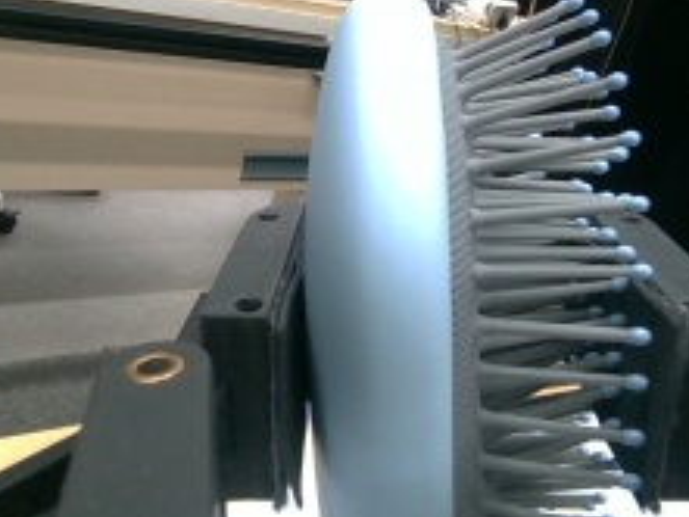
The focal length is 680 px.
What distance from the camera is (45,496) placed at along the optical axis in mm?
71

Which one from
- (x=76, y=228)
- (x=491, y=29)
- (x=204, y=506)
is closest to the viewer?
(x=204, y=506)

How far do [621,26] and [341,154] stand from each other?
132.7 centimetres

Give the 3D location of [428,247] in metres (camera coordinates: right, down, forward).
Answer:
(0.009, -0.001, 0.074)

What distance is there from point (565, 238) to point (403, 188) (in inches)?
1.19

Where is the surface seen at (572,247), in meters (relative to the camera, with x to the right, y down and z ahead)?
(0.031, -0.002, 0.092)

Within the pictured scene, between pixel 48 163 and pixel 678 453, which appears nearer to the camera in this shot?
pixel 678 453

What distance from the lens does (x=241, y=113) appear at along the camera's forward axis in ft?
4.49

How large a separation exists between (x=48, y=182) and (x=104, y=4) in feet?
1.18

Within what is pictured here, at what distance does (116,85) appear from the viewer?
123.3 centimetres

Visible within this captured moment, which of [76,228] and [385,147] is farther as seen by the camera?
[76,228]

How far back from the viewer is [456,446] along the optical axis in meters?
0.07

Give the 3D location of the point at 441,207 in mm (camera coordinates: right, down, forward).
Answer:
(11, -6, 75)

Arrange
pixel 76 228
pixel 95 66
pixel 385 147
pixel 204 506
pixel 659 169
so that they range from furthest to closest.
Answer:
1. pixel 76 228
2. pixel 659 169
3. pixel 95 66
4. pixel 385 147
5. pixel 204 506

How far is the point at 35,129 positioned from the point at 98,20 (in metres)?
0.43

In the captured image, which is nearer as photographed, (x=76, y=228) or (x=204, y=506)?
(x=204, y=506)

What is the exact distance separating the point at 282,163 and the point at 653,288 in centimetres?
141.5

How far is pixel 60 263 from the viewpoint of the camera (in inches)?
65.42

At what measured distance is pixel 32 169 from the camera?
1.25m

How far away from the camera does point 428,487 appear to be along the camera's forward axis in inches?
2.87

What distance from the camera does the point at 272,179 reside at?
1483 mm

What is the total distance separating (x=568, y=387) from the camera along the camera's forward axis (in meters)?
0.09

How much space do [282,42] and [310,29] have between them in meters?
0.32
